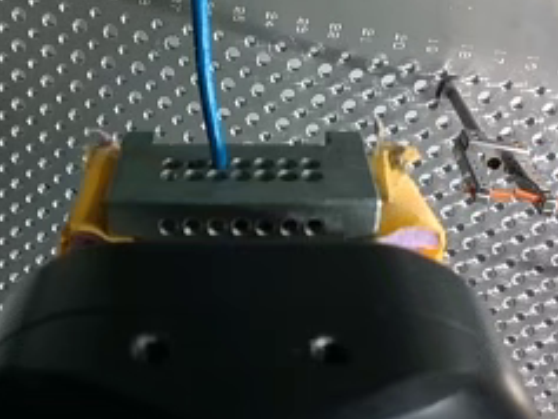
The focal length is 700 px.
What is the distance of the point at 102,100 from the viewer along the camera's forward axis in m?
0.47

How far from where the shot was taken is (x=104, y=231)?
0.10 metres

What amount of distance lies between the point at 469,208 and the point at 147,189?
1.340 feet

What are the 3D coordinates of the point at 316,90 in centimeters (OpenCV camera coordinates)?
(2.4, -7.6, 45.6)

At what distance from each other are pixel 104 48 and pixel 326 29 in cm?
14.2

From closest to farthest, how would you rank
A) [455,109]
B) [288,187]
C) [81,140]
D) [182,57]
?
[288,187] → [455,109] → [182,57] → [81,140]

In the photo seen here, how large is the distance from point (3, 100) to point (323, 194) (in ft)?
1.37

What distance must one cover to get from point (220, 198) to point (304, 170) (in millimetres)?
15

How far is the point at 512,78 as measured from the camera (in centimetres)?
44.7

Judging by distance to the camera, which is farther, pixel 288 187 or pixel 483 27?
pixel 483 27

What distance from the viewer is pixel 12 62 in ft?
1.50

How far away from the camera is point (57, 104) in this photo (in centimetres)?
46.9

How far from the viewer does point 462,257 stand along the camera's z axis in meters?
0.50

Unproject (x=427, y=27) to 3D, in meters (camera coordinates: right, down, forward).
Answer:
(0.089, -0.110, 0.436)

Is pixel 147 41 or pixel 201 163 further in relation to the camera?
pixel 147 41

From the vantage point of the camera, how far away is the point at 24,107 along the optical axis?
0.47 metres

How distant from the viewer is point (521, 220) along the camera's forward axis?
1.603 ft

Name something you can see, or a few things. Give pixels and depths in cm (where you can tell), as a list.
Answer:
- blue cable [201,31]
- dark grey connector [241,217]: 10.4 cm
